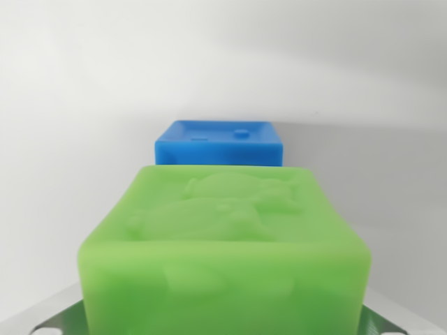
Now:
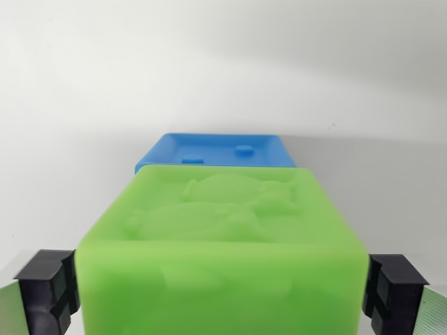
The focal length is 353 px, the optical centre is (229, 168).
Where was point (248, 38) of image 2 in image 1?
[244, 40]
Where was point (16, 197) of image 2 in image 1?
[48, 175]
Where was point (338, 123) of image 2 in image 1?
[320, 112]
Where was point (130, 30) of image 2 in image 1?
[146, 34]
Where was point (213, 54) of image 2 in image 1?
[215, 53]
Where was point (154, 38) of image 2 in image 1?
[166, 40]
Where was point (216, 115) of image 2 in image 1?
[217, 105]
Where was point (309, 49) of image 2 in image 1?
[295, 49]
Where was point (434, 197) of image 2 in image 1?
[402, 175]
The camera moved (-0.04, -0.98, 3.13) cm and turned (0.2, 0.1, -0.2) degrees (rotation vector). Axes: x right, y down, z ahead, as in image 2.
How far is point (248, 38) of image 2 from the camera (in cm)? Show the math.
Same point in image 1: (244, 40)
Lens distortion: small
With the camera's turn undone = (244, 40) rotated by (-0.2, -0.1, 0.2) degrees = (244, 41)
Disparity in x = 244 - 248 = -4 px, too small to triangulate
Estimated depth ~ 15.4 cm
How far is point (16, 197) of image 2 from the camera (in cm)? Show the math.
Same point in image 1: (48, 175)
Lens distortion: small
With the camera's turn undone = (48, 175) rotated by (-0.2, -0.1, 0.2) degrees = (47, 176)
Disparity in x = 47 - 16 = 31 px
Pixels from centre = 47 - 229 = -182 px
Depth = (focal length * move right - pixels from centre * move ahead) / disparity = (353 * (-0.04) - (-182) * 3.13) / 31 = (-14.12 - (-569.66)) / 31 = 555.54 / 31 = 17.9 cm
